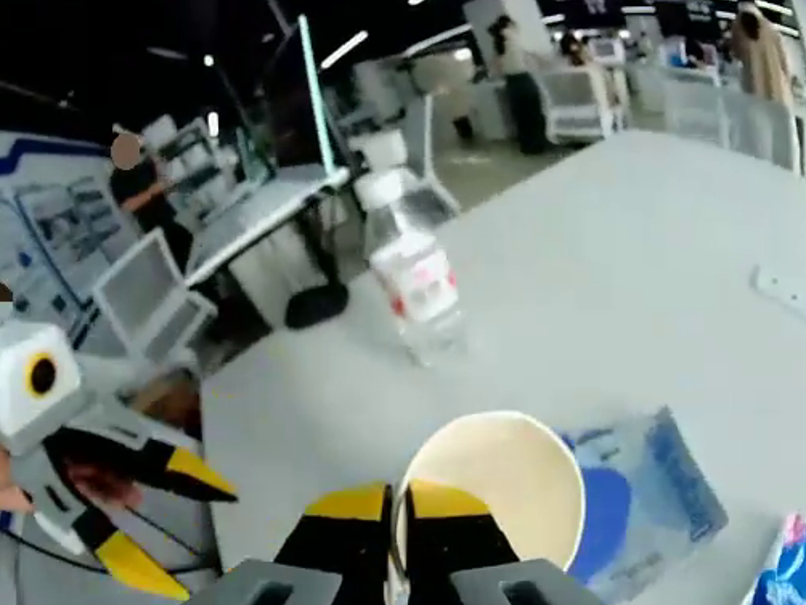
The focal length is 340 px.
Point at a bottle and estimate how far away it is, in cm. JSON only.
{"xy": [407, 257], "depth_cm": 23.6}
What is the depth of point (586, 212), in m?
0.413
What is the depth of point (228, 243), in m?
0.395
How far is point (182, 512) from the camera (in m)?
0.270
